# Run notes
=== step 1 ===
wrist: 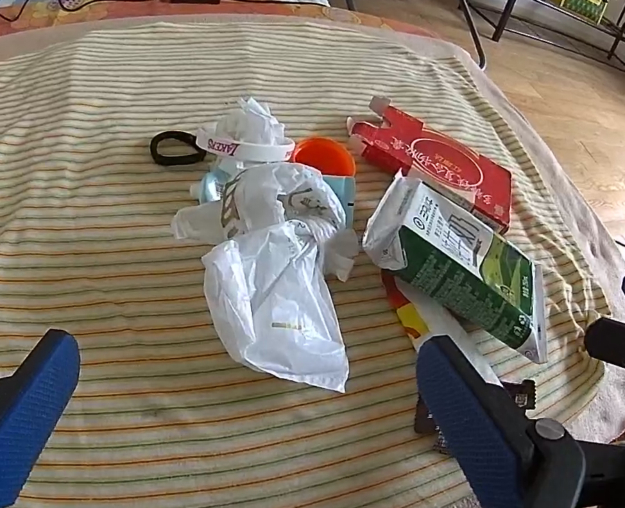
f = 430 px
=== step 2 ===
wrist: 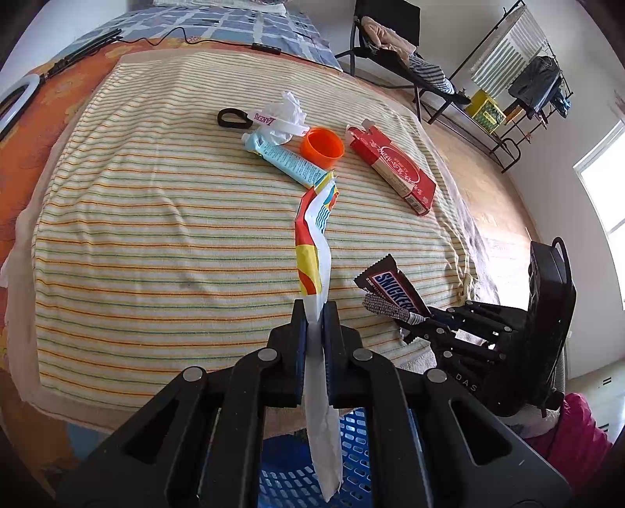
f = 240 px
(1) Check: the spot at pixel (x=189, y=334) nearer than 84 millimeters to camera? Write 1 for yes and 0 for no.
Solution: 0
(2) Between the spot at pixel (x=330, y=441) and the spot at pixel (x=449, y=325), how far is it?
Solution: 149 millimeters
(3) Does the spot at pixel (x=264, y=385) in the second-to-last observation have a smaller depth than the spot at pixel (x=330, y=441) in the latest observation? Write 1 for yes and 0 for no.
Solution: 0
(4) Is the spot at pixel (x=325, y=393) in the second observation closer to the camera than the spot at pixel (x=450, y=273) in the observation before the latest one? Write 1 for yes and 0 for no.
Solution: 1
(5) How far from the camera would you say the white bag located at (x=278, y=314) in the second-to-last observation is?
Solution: 216 millimeters
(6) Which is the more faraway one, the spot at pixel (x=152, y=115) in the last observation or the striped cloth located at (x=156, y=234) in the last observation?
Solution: the spot at pixel (x=152, y=115) in the last observation
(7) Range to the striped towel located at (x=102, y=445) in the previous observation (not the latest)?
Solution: 182 millimeters
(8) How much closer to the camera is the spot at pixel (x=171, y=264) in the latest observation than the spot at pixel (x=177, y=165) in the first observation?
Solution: 137 millimeters
